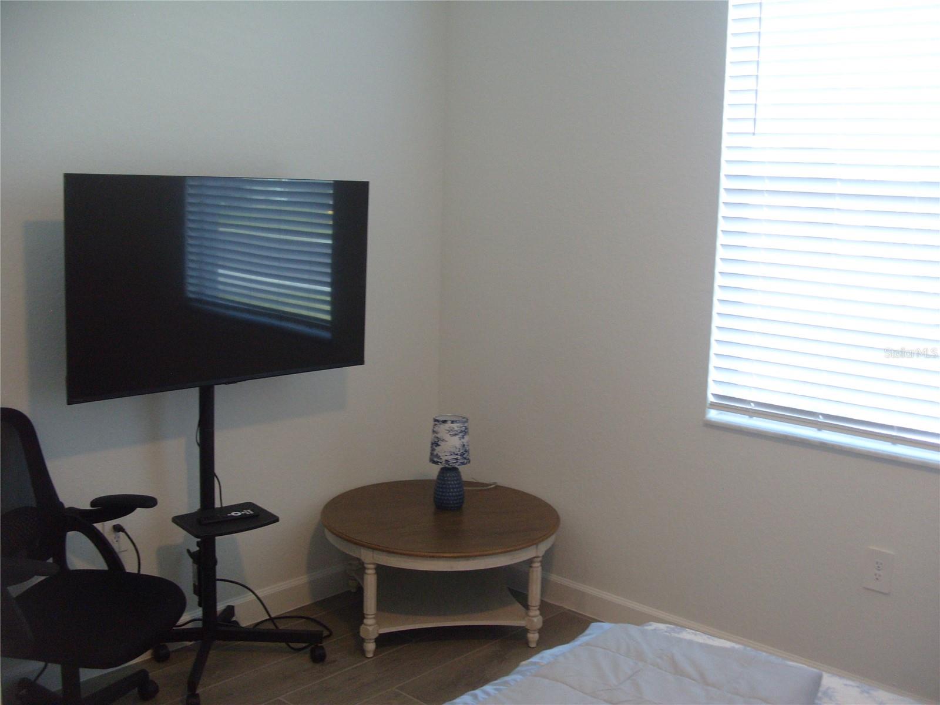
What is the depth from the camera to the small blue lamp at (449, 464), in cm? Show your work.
Opposite edges: (449, 415), (449, 511)
Real size across the line of sight ≈ 37.5 cm
Size in the image = 511 - 415 = 96 px
Focal length ≈ 950 px
Depth = focal length × real size / size in the image = 950 × 37.5 / 96 = 371.1 cm
